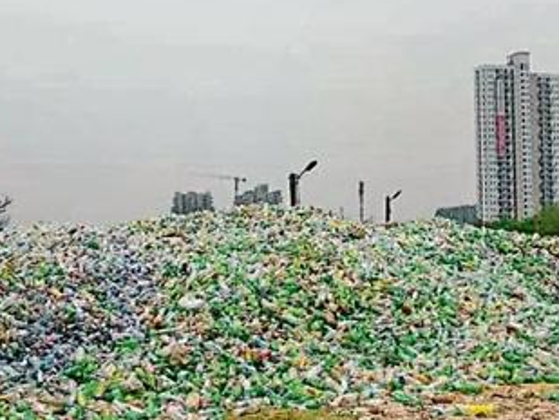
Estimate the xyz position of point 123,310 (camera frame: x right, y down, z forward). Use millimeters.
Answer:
(-1378, 889, 9012)

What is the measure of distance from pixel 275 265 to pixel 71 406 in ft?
11.7

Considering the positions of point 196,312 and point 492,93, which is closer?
point 196,312

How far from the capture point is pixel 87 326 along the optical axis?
8575mm

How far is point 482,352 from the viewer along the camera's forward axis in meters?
8.89

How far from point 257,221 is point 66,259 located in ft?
10.2

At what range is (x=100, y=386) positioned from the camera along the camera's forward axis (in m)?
7.45

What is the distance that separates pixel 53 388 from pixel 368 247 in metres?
5.21

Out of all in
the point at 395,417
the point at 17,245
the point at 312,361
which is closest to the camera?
the point at 395,417

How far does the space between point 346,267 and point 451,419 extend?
4.10 meters

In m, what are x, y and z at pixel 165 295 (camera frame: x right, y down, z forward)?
(-1.04, 0.79, 9.34)

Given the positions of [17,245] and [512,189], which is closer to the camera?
[17,245]

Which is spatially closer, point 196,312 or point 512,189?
point 196,312

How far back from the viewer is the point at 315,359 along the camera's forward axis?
8417 millimetres

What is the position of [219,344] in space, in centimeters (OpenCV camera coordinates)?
(-49, 111, 840)

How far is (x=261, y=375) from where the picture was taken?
798cm

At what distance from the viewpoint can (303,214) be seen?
13145 millimetres

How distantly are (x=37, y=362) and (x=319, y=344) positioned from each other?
7.86ft

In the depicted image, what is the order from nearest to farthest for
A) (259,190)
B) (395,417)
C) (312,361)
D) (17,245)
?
1. (395,417)
2. (312,361)
3. (17,245)
4. (259,190)

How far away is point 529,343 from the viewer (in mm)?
9453

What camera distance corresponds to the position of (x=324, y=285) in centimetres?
1003

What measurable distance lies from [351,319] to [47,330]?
2.79 meters

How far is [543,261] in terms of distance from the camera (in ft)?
44.4
